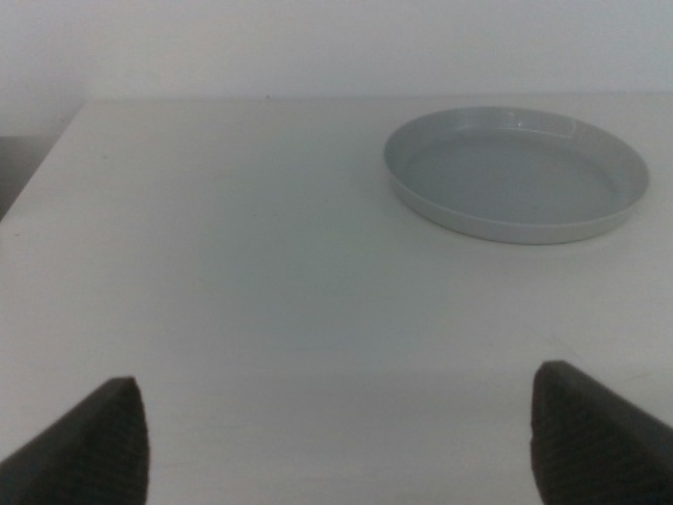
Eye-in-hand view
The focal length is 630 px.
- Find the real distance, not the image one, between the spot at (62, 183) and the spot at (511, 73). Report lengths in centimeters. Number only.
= 41.4
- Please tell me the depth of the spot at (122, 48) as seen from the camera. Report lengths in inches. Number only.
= 23.3
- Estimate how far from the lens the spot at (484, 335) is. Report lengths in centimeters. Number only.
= 33.7
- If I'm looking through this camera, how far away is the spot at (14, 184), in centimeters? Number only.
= 67.4
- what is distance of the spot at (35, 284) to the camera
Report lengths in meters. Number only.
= 0.377
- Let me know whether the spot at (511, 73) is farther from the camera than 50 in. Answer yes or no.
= no
